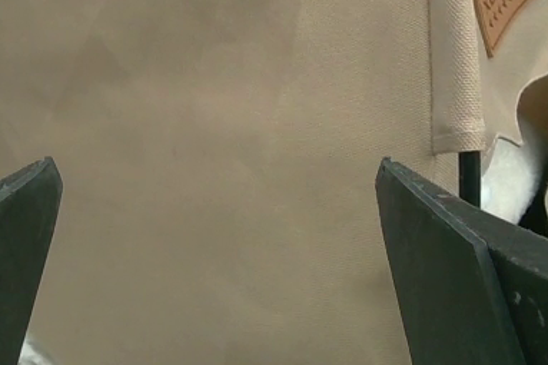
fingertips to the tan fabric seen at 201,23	9.1 cm
